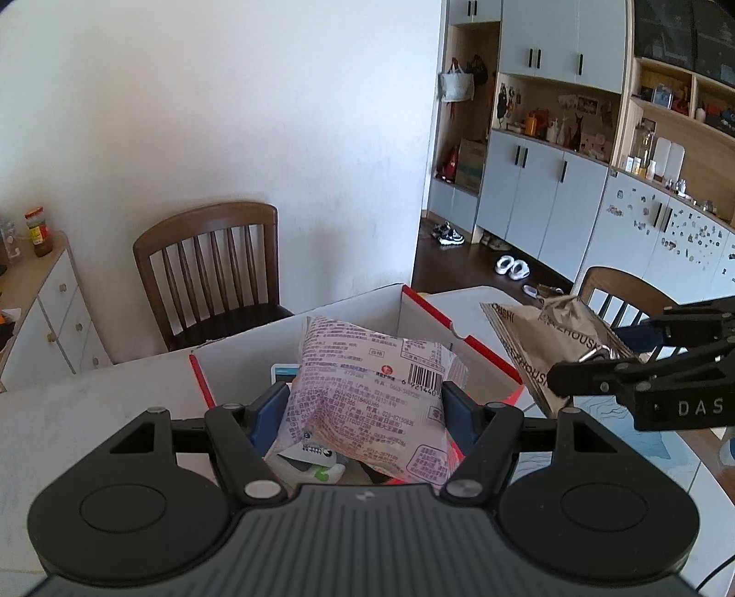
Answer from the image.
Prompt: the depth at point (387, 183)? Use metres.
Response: 1.211 metres

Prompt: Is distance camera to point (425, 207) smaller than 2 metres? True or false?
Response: False

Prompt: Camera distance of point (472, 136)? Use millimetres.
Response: 2588 millimetres

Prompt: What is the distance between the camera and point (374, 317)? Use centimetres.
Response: 45.0 centimetres

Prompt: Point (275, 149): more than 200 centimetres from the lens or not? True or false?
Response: False

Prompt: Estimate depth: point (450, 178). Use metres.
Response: 2.785 metres

